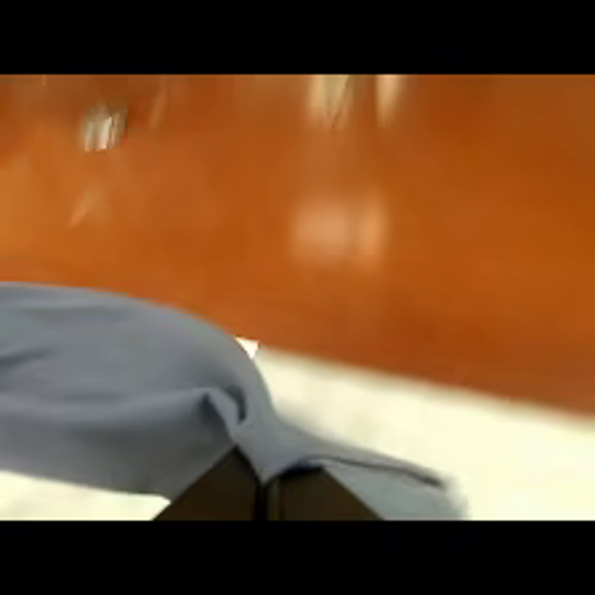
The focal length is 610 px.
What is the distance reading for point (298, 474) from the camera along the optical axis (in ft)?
0.523

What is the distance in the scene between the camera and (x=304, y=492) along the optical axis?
0.481 feet
